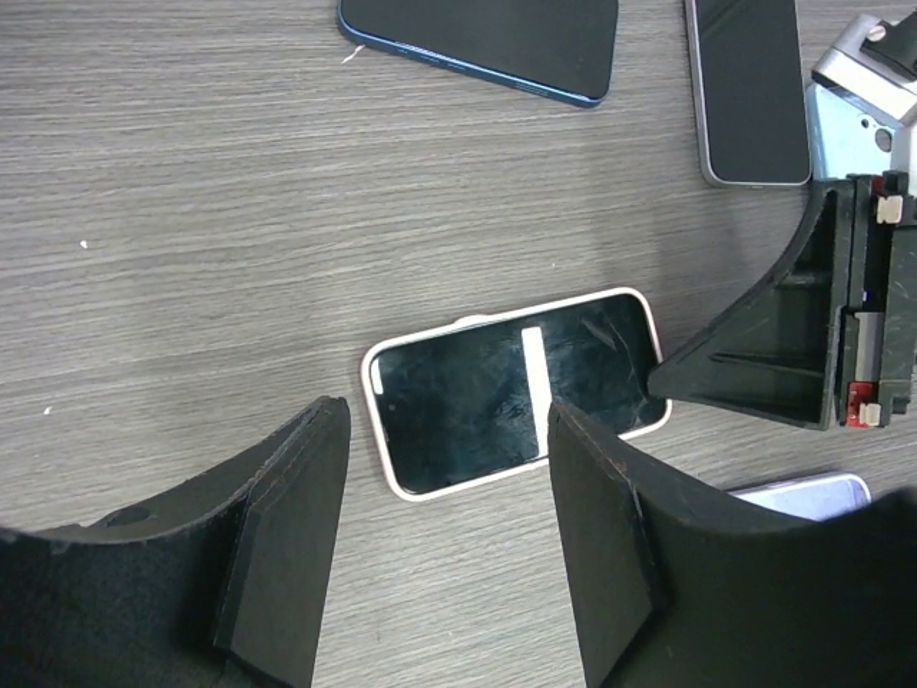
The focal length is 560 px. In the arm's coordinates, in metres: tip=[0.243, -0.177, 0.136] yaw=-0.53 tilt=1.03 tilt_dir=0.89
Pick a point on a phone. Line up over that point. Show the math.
Phone: pixel (460, 393)
Where the gripper would land: (391, 420)
Error right in the picture ≈ 0.033 m
Error up in the picture ≈ 0.013 m
Picture right, in the arm's axes = (cos(yaw), sin(yaw)) = (cos(-0.53), sin(-0.53)) = (0.863, -0.506)
Picture up, in the arm's axes = (-sin(yaw), cos(yaw)) = (0.506, 0.863)
Move = error right · picture right + error up · picture up = 0.033 · (0.863, -0.506) + 0.013 · (0.506, 0.863) = (0.035, -0.005) m
Goal = tip + move = (0.243, -0.177) + (0.035, -0.005) = (0.278, -0.182) m
Distance to move = √(0.035² + (-0.005)²) = 0.035 m
Lined up already (within 0.02 m)? 0.035 ≥ 0.02, so no
